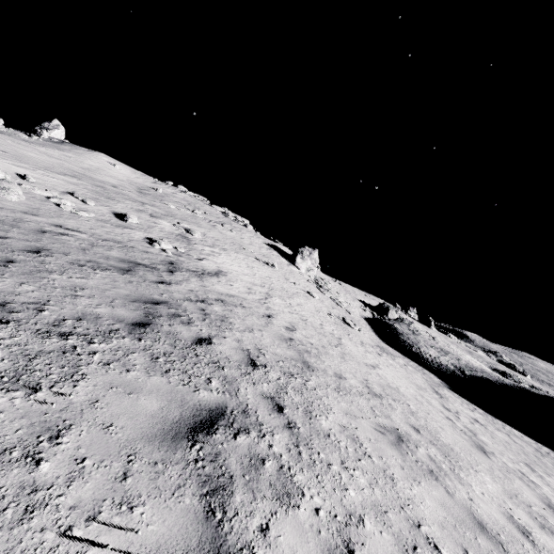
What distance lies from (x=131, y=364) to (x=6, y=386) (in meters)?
1.37

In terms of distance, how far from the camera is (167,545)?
7.00 feet

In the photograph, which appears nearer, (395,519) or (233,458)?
(233,458)

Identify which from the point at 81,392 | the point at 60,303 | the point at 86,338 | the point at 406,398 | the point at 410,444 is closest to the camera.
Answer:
the point at 81,392

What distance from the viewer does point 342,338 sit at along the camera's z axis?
1578 centimetres

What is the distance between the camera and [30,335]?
12.3ft

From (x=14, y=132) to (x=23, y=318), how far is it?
125 feet

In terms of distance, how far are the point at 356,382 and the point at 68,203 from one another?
14.3 meters

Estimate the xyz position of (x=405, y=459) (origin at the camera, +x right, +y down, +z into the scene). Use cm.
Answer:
(214, 303, 511)

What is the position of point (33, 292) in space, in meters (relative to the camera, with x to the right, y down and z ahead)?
(-4.04, 0.25, 4.95)

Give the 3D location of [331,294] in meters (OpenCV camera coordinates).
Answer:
(5.60, 1.83, 31.09)

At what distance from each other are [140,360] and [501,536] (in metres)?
5.51

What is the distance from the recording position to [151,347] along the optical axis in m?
4.76

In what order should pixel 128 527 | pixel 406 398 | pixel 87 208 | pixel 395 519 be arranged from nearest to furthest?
pixel 128 527 → pixel 395 519 → pixel 406 398 → pixel 87 208

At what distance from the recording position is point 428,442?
21.3 feet

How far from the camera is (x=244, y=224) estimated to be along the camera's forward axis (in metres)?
41.6

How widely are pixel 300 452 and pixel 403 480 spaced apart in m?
1.76

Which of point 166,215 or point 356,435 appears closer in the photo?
point 356,435

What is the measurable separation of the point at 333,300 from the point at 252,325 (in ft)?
72.7

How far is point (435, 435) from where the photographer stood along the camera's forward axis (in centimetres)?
720

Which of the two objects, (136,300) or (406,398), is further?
(406,398)

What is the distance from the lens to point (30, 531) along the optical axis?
1.87 meters

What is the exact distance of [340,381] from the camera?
25.3ft
